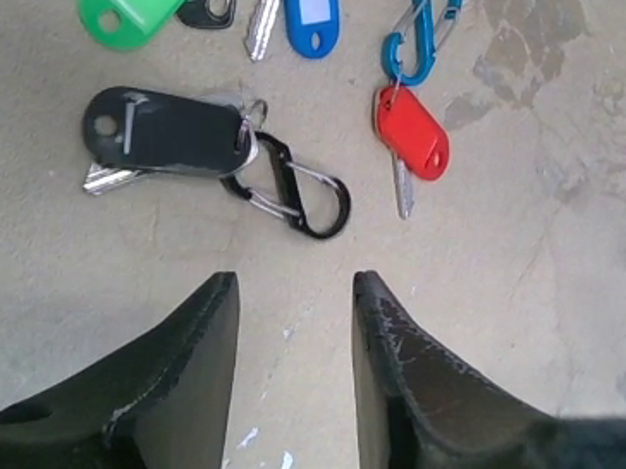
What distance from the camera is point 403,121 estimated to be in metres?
0.245

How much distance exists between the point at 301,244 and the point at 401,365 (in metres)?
0.141

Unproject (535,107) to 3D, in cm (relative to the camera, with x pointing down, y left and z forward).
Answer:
(-6.0, -10.4, 30.6)

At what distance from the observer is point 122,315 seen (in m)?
0.195

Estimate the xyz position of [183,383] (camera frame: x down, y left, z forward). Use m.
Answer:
(0.020, 0.017, 0.092)

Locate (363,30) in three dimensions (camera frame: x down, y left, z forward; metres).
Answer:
(-0.072, -0.018, 0.231)

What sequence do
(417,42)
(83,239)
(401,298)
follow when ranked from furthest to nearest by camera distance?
(401,298), (417,42), (83,239)

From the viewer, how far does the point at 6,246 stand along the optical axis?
0.559ft

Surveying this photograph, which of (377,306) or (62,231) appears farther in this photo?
(62,231)

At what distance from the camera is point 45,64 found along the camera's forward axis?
0.167 metres

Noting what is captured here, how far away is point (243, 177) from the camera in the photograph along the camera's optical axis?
21.1 cm

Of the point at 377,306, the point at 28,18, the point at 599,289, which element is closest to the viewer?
the point at 377,306

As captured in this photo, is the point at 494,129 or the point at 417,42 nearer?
the point at 417,42

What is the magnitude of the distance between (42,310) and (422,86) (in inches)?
6.17

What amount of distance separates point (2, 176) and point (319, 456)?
0.153 meters

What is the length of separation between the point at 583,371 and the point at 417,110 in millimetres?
213

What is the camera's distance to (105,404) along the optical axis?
7.8 cm

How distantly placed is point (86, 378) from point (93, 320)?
0.348 ft

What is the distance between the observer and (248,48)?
7.97 inches

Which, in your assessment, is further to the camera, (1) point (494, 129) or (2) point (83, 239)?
(1) point (494, 129)

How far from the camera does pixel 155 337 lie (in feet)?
0.339

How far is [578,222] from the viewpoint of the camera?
34.9 centimetres

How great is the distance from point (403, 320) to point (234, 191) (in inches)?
4.19
